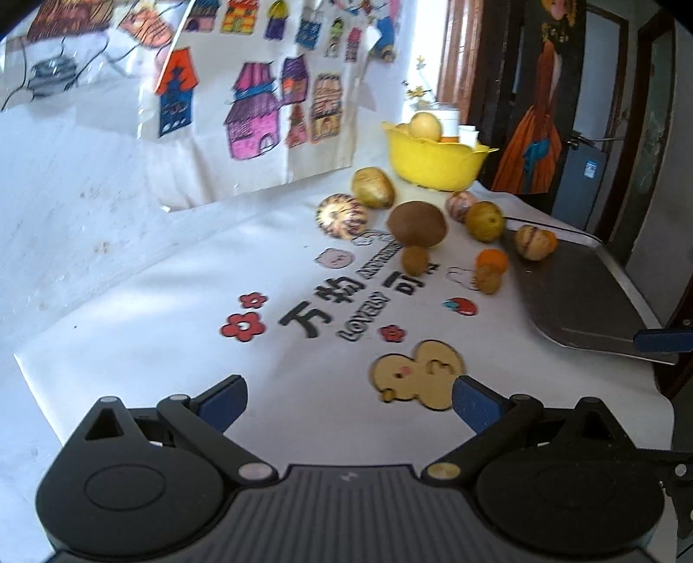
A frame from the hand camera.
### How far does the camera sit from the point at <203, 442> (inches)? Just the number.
2.6

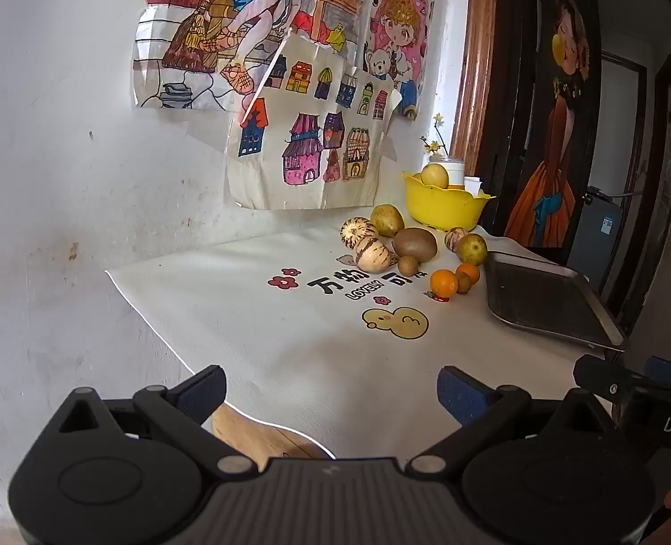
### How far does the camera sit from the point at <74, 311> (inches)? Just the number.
10.9

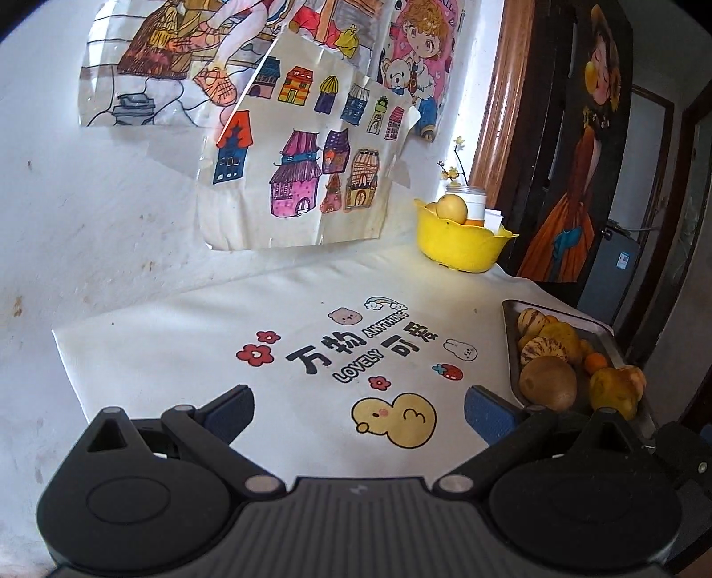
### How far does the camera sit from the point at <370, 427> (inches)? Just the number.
8.7

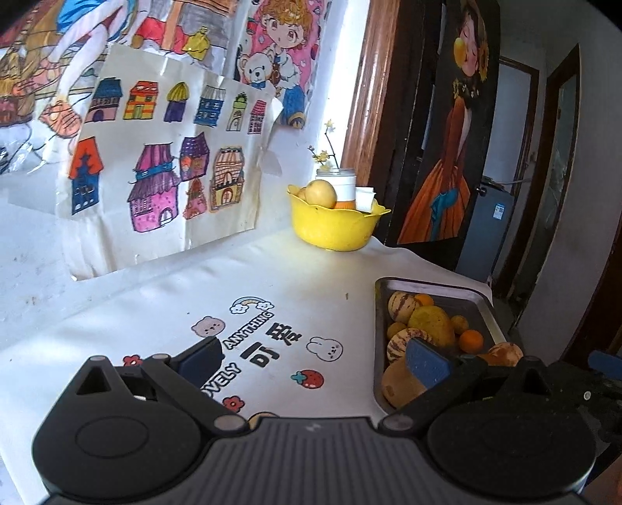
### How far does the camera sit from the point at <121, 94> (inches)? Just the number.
8.3

